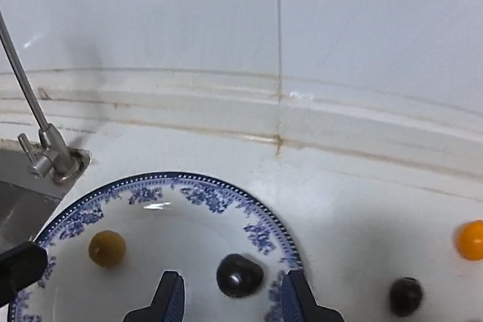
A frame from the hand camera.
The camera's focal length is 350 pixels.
If columns are counted from the image's right edge, is the dark plum's column number minus the small brown fruit located at <108, 248>'s positive or negative?
A) positive B) negative
B
To shift a zoomed-in viewing window from the dark plum over to the small brown fruit located at <108, 248>, would the window move right or left?
A) left B) right
A
To put the blue-and-white plate located at <82, 312> at the image centre by turning the camera, should the camera turn left or right?
A) right B) left
B
